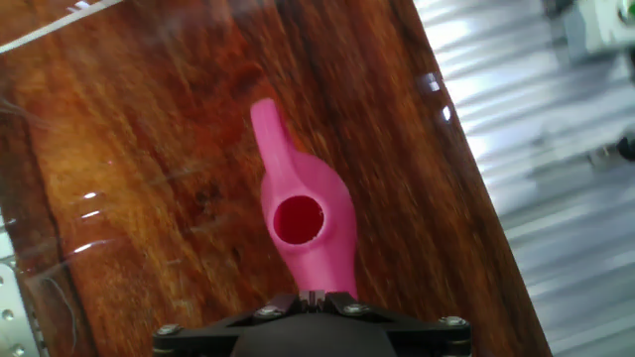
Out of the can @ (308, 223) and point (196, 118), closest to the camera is the can @ (308, 223).
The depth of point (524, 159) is 58.4 cm.
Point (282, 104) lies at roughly 58.9 cm from the camera.
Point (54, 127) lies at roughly 59.0 cm from the camera.
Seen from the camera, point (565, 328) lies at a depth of 57.5 cm.
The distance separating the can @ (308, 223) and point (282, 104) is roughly 26.1 cm.
